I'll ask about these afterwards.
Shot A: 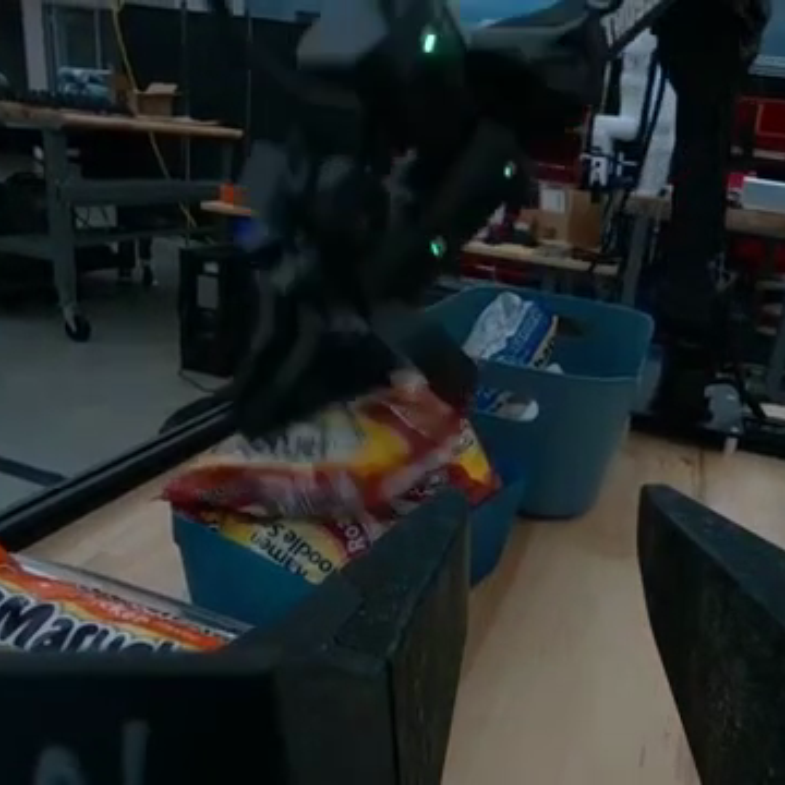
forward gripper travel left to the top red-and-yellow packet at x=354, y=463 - 214 mm
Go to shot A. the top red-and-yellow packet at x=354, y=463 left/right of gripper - Left
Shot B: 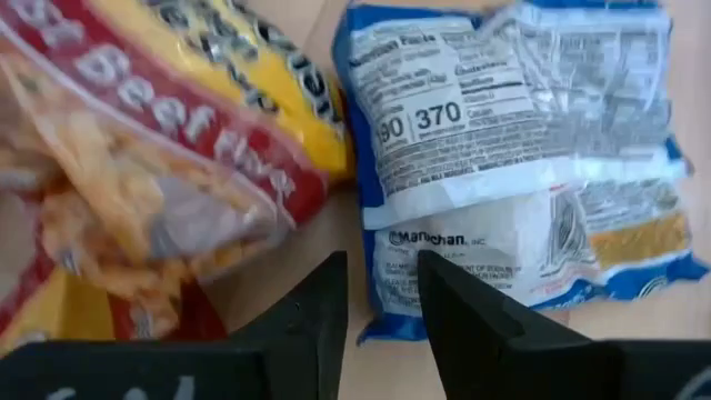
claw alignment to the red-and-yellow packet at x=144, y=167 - Left by 51 mm, then up by 38 mm
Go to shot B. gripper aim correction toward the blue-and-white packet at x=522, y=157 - Right by 37 mm, then up by 32 mm
